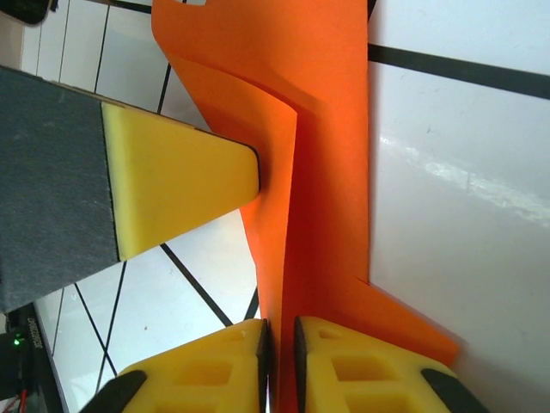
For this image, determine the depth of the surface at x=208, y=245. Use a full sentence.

The range from the camera to the surface at x=208, y=245 is 13.6 cm.

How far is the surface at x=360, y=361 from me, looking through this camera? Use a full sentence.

From where the picture was taken, the surface at x=360, y=361 is about 7.1 cm away.

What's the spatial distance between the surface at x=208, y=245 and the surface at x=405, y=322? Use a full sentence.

Measured point to point, the surface at x=208, y=245 and the surface at x=405, y=322 are 8.1 cm apart.

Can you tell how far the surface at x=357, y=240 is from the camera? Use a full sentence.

Looking through the camera, the surface at x=357, y=240 is about 8.7 cm away.

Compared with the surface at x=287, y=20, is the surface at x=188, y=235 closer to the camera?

Nope

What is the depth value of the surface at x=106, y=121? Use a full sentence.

The camera is separated from the surface at x=106, y=121 by 7.1 cm.

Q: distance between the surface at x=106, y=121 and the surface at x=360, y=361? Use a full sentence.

The actual distance between the surface at x=106, y=121 and the surface at x=360, y=361 is close to 7.4 cm.

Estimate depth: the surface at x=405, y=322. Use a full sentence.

The surface at x=405, y=322 is at a depth of 7.9 cm.

